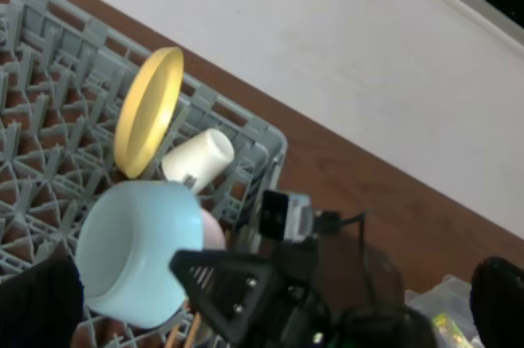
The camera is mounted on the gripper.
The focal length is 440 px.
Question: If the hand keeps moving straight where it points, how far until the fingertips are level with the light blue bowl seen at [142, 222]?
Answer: 18.6 cm

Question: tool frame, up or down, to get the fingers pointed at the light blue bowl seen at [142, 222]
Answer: down

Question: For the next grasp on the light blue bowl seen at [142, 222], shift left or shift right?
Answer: left

